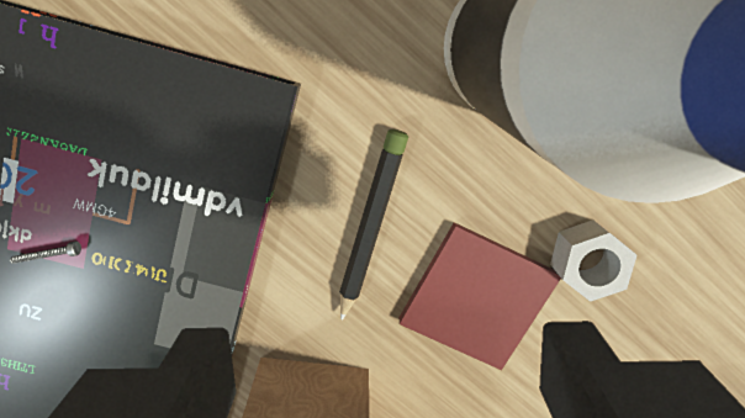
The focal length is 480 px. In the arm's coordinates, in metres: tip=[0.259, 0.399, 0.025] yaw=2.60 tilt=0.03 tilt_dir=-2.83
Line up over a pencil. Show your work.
Pencil: at (373, 217)
Going straight down, the gripper lands at: (376, 239)
Gap right in the image ≈ -0.001 m
Gap up in the image ≈ 0.011 m
Image right, in the arm's axes = (cos(yaw), sin(yaw)) = (cos(2.60), sin(2.60)) = (-0.857, 0.516)
Image up, in the arm's axes = (-sin(yaw), cos(yaw)) = (-0.516, -0.857)
Move = gap right · image right + gap up · image up = -0.001 · (-0.857, 0.516) + 0.011 · (-0.516, -0.857) = (-0.005, -0.010) m
New position = tip + move = (0.259, 0.399) + (-0.005, -0.010) = (0.254, 0.389) m
Distance to move = √((-0.005)² + (-0.010)²) = 0.011 m
Lined up before moving (within 0.02 m)? 0.011 < 0.02, so yes
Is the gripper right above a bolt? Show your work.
Bolt: at (68, 249)
Going straight down, the gripper lands at: (376, 239)
Gap right in the image ≈ -0.120 m
Gap up in the image ≈ 0.005 m (as if seen from straight overhead; perspective puts the point's pixel below the landing spot)
Image right, in the arm's axes = (cos(yaw), sin(yaw)) = (cos(2.60), sin(2.60)) = (-0.857, 0.516)
Image up, in the arm's axes = (-sin(yaw), cos(yaw)) = (-0.516, -0.857)
Move = gap right · image right + gap up · image up = -0.120 · (-0.857, 0.516) + 0.005 · (-0.516, -0.857) = (0.100, -0.066) m
New position = tip + move = (0.259, 0.399) + (0.100, -0.066) = (0.359, 0.333) m
Distance to move = √(0.100² + (-0.066)²) = 0.120 m
Lined up (within 0.02 m)? 0.120 ≥ 0.02, so no
